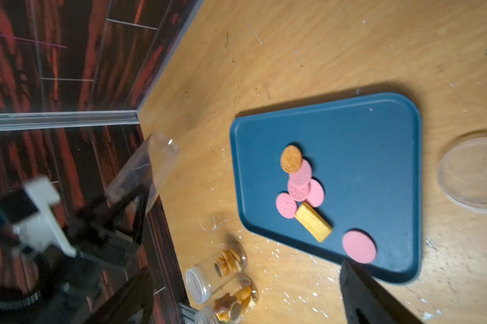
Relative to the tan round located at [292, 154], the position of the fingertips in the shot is lower.
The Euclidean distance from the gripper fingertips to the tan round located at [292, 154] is 25.6 centimeters.
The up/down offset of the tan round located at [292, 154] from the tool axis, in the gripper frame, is 5.5 centimeters down.
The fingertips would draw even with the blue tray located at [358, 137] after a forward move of 18.9 centimeters.
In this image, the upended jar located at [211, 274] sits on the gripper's left.
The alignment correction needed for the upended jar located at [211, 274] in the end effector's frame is 7.1 centimeters left and 29.9 centimeters down.
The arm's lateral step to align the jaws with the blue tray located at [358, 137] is 14.3 centimeters right.
